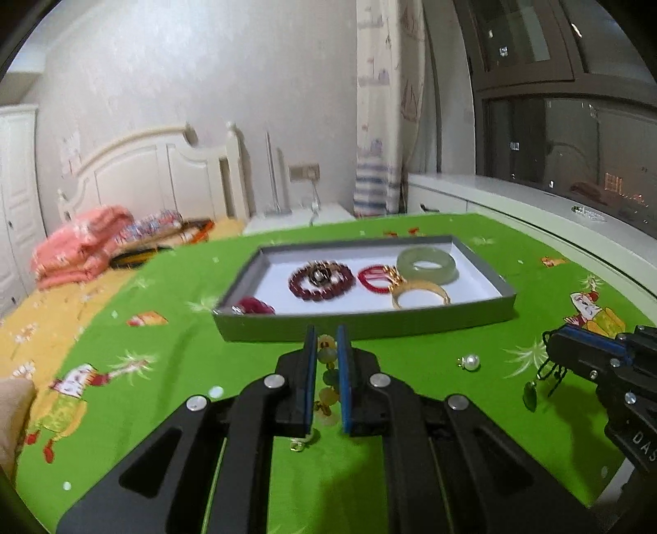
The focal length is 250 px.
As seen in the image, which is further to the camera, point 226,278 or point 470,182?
point 470,182

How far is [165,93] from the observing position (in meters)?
1.00

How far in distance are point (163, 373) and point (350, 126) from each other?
1483mm

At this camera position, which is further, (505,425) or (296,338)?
(296,338)

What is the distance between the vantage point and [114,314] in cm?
27.2

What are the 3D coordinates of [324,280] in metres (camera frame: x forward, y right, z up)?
(0.293, -0.004, -0.012)

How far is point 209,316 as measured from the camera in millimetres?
266

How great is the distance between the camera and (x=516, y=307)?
225mm

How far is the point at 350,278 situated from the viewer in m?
0.30

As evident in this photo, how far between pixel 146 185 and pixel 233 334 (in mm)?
1530

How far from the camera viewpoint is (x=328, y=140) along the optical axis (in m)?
1.33

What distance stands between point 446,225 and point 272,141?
1.16 m

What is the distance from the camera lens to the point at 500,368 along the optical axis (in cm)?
16.2

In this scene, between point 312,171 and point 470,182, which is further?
point 312,171

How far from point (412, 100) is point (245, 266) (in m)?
0.94

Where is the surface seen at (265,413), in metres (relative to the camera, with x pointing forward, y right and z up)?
(0.064, -0.018, -0.042)

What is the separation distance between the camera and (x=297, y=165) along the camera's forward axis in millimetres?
1366

